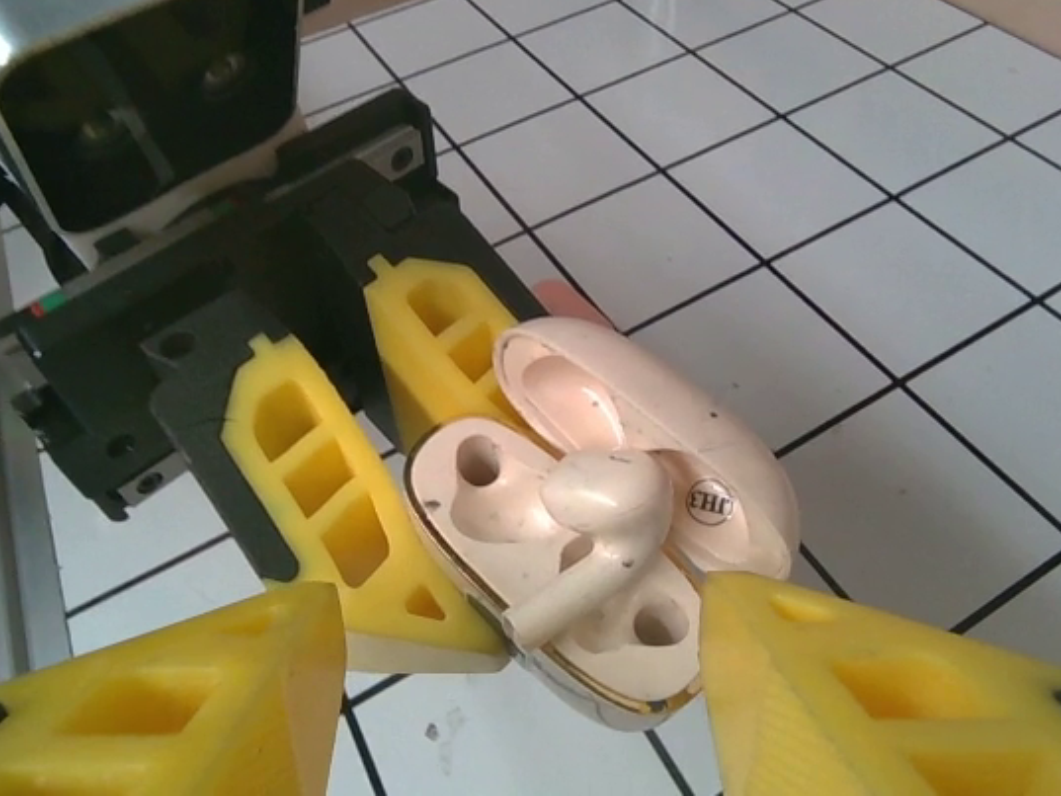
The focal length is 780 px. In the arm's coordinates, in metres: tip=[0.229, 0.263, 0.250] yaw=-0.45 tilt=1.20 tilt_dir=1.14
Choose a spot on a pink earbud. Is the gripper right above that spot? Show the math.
Pink earbud: pixel (609, 508)
Where the gripper would land: (523, 652)
Offset right in the image ≈ 0.013 m
Offset up in the image ≈ 0.015 m
Image right, in the arm's axes = (cos(yaw), sin(yaw)) = (cos(-0.45), sin(-0.45)) = (0.900, -0.435)
Image up, in the arm's axes = (-sin(yaw), cos(yaw)) = (0.435, 0.900)
Move = offset right × image right + offset up × image up = 0.013 × (0.900, -0.435) + 0.015 × (0.435, 0.900) = (0.018, 0.008) m
New position = tip + move = (0.229, 0.263) + (0.018, 0.008) = (0.247, 0.271) m
Distance to move = √(0.018² + 0.008²) = 0.01970 m
Lined up (within 0.02 m)? 0.01970 < 0.02, so yes
